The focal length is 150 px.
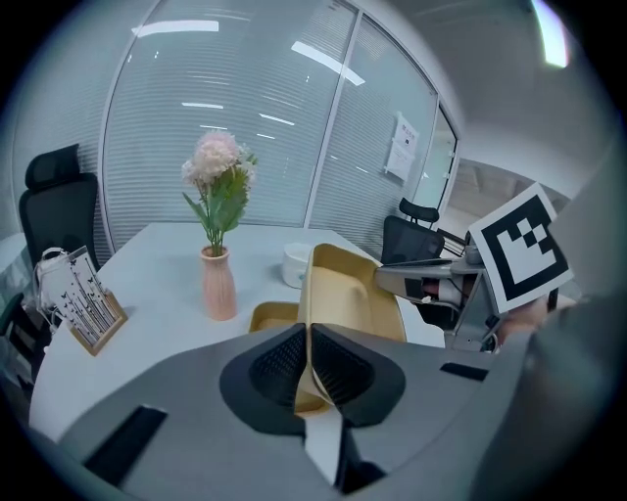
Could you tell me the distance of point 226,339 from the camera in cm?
20.3

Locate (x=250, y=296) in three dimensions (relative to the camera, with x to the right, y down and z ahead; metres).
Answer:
(-0.129, 0.100, 0.304)

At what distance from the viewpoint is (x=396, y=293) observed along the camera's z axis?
147 millimetres

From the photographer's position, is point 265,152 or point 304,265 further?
point 265,152

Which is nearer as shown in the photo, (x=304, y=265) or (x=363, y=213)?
(x=304, y=265)

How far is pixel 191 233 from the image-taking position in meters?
0.491

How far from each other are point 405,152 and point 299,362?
140.9 centimetres

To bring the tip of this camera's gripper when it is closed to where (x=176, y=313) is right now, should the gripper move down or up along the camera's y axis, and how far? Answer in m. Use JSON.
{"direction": "down", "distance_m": 0.064}

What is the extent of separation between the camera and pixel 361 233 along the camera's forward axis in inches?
44.42

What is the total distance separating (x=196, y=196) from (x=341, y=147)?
79.0 cm

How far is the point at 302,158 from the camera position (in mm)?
674

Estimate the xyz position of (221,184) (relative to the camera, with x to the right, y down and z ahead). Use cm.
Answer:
(-11.7, -8.9, 17.2)

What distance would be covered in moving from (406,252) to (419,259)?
12.2 centimetres

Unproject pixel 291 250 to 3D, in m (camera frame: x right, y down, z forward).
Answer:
(-0.046, 0.001, 0.384)

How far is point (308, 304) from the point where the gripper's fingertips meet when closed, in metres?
0.016

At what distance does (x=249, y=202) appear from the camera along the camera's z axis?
673 millimetres

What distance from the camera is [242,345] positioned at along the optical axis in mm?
70

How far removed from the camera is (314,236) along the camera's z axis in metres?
0.757

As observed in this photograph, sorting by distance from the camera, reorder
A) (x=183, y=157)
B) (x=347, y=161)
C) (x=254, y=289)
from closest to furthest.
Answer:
(x=254, y=289) < (x=183, y=157) < (x=347, y=161)

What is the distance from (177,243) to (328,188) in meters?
0.778

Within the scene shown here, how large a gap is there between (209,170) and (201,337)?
24.8cm

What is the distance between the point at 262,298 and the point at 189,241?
371 millimetres

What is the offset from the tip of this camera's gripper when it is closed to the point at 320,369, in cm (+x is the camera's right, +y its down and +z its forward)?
(0.1, 3.3, -1.9)

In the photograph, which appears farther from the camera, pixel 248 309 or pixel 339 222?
pixel 339 222

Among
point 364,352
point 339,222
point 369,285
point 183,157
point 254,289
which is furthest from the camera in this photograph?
point 339,222

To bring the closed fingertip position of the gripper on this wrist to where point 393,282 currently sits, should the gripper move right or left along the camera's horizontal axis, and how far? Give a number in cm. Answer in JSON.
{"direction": "right", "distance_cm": 8.6}

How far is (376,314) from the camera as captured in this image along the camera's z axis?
167 mm
